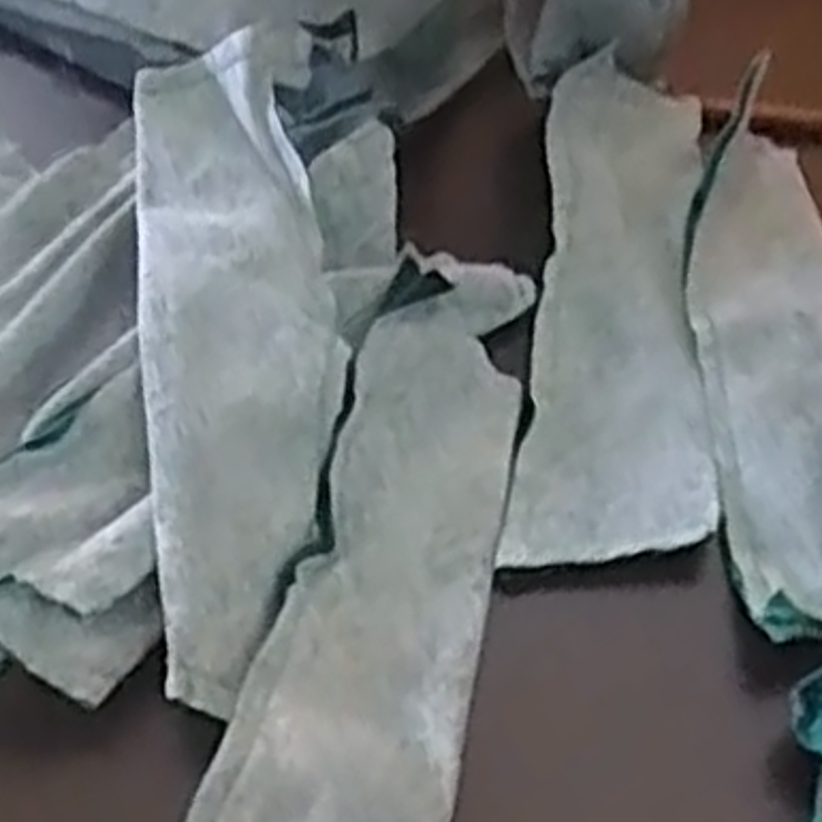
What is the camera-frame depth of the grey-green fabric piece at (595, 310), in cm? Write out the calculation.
Edge pixels: (605, 51), (549, 564)
Actual size across the line of sight ≈ 14.7 cm
Apparent size = √((605 − 549)² + (564 − 51)²) = 516 px
Focal length ≈ 1440 px
Depth = focal length × actual size ÷ apparent size = 1440 × 14.7 ÷ 516 = 41.0 cm
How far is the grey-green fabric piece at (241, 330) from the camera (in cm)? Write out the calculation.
Edge pixels: (175, 67), (228, 719)
Actual size across the line of sight ≈ 16.4 cm
Apparent size = √((228 − 175)² + (719 − 67)²) = 654 px
Depth = focal length × actual size ÷ apparent size = 1440 × 16.4 ÷ 654 = 36.1 cm
